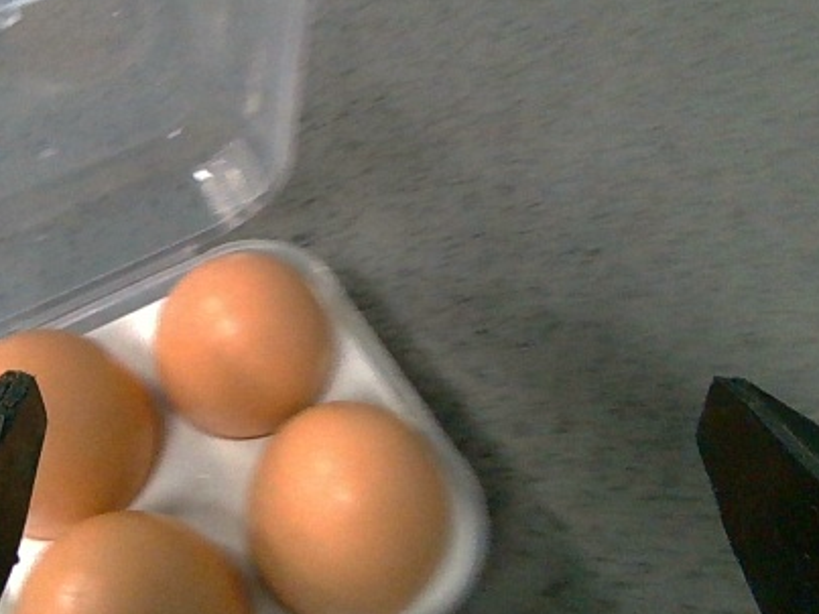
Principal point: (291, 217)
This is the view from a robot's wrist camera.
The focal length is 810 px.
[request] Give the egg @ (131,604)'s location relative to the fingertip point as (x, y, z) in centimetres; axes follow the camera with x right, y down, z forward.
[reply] (-3.5, 4.3, 3.5)
